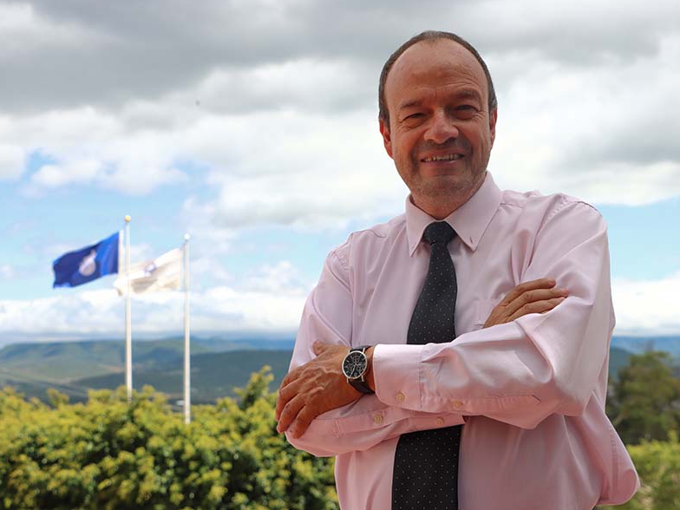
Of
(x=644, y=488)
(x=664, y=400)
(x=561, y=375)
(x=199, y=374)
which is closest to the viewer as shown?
(x=561, y=375)

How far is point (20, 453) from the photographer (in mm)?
7429

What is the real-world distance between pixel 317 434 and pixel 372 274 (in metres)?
0.52

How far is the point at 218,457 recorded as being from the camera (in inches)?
287

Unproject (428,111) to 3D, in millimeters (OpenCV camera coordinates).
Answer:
(249, -407, 2213)

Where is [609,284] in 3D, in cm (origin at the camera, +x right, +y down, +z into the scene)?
(72, 8, 209)

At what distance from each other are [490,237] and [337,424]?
0.69 metres

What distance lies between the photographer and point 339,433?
2.12 meters

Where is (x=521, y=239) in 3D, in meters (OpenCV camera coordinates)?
(0.51, -0.04, 2.22)

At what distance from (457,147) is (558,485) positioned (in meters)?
0.94

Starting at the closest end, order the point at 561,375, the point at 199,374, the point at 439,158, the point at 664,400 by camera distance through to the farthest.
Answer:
the point at 561,375, the point at 439,158, the point at 199,374, the point at 664,400

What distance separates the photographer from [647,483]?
651 centimetres

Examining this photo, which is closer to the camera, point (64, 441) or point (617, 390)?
point (64, 441)

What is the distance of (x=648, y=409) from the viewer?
26166mm

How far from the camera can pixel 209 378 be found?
750 inches

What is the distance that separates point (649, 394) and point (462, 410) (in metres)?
27.2

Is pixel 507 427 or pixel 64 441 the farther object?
pixel 64 441

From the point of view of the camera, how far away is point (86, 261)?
1523 cm

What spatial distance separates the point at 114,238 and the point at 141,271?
94 cm

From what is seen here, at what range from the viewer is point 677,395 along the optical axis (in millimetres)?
26890

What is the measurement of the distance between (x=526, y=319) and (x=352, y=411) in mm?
531

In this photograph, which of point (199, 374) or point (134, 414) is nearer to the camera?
point (134, 414)

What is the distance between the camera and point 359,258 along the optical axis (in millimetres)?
2427
